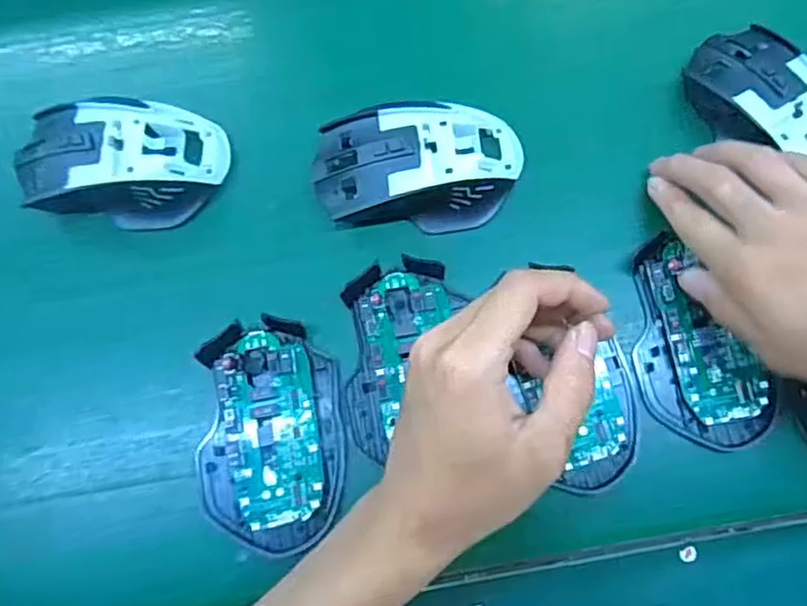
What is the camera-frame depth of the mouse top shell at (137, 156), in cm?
37.0
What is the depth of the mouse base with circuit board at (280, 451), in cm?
34.0
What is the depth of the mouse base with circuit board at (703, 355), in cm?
34.7
